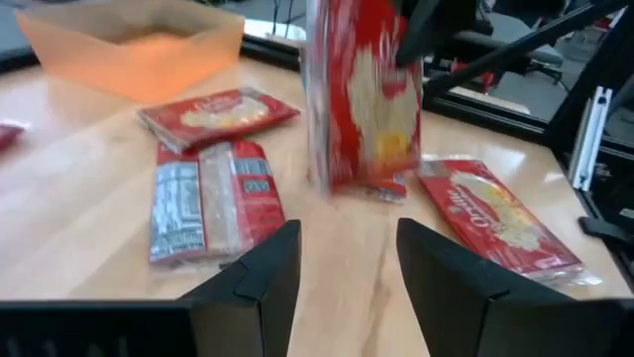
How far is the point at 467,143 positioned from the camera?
0.47m

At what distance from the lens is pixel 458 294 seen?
0.07 m

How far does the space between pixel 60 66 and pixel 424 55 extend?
439mm

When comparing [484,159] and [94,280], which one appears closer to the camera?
[94,280]

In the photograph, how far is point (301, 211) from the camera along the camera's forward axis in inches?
11.81

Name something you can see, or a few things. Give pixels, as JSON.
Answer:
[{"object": "bag", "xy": [362, 99]}]

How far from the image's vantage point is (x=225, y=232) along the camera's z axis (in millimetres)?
262

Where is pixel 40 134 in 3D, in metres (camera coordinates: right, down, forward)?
(-0.281, -0.047, 0.318)

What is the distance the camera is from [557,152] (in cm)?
49.8

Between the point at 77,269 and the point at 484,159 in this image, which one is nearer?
the point at 77,269

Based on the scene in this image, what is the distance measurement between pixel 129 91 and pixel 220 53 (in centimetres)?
15.7

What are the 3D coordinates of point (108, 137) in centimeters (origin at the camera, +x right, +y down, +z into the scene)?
(-22.1, -4.6, 33.4)

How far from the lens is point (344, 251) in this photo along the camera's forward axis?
0.27m

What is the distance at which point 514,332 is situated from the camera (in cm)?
5.0

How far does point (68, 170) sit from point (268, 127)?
20.9cm

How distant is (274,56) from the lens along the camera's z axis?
1.860 ft

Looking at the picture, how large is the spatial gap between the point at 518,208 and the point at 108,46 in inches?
19.14

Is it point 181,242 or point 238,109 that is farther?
point 238,109
